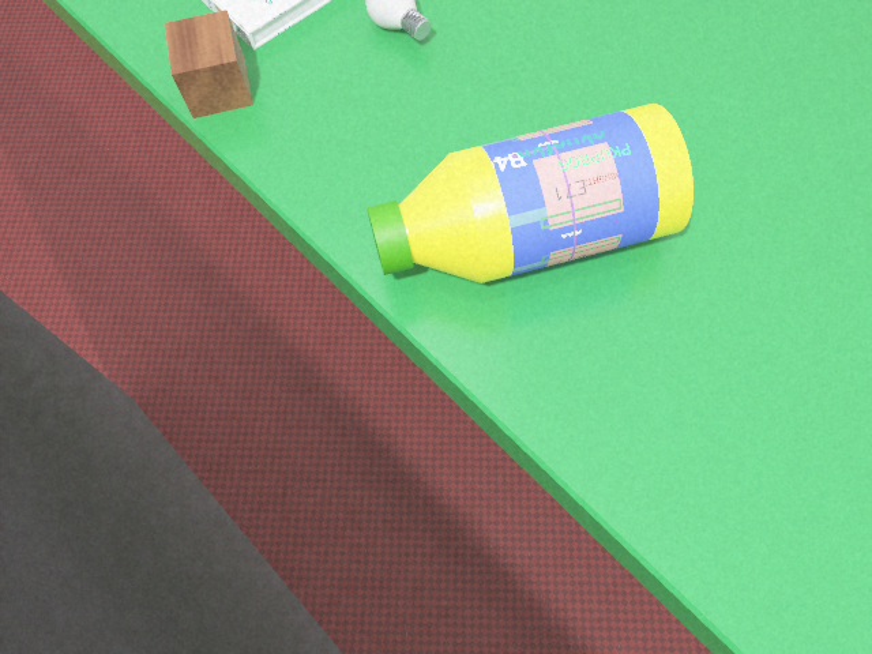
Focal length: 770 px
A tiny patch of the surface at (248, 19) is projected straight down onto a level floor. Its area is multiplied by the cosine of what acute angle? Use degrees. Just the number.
1
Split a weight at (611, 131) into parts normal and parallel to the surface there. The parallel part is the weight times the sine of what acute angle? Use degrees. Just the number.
14
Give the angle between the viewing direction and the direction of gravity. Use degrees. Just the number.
25
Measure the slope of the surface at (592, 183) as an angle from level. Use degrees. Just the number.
29
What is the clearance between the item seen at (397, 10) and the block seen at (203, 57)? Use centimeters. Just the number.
7.1
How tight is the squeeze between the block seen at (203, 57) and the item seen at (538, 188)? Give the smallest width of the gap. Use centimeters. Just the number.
11.1
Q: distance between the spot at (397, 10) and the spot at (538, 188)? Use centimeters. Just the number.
15.7
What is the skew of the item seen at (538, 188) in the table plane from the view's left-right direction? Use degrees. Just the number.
15
